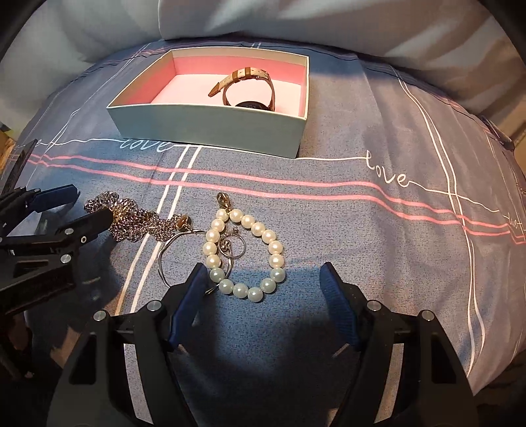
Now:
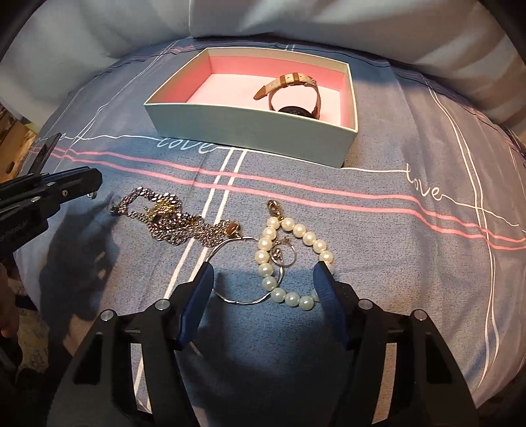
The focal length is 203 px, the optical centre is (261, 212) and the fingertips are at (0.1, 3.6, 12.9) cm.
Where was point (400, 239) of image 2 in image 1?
[357, 226]
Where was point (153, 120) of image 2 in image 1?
[115, 122]
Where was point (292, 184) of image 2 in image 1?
[243, 177]
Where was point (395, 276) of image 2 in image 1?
[353, 265]
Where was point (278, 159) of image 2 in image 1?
[231, 153]
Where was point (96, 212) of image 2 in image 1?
[65, 214]
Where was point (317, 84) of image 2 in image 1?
[271, 77]
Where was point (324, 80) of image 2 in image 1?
[283, 74]
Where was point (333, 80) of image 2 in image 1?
[293, 74]
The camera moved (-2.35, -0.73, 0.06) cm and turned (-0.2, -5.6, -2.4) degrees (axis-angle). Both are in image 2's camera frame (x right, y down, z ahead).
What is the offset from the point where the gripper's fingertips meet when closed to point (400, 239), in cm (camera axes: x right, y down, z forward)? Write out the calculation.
In image 1: (357, 226)
Lens distortion: too large to triangulate
Estimated depth ~ 13.1 cm
Right of the camera ~ 10.9 cm
Down from the camera ~ 2.1 cm
Offset = (right, down, depth) - fingertips = (10.9, 2.1, 13.1) - (0.1, 3.6, 12.9) = (10.8, -1.5, 0.2) cm
Between the fingers? no
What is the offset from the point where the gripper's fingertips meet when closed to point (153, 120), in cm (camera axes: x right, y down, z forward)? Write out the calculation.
In image 1: (115, 122)
Lens distortion: too large to triangulate
Estimated depth ~ 17.6 cm
Right of the camera ~ -11.5 cm
Down from the camera ~ -9.8 cm
Offset = (right, down, depth) - fingertips = (-11.5, -9.8, 17.6) - (0.1, 3.6, 12.9) = (-11.6, -13.4, 4.7) cm
Between the fingers? no
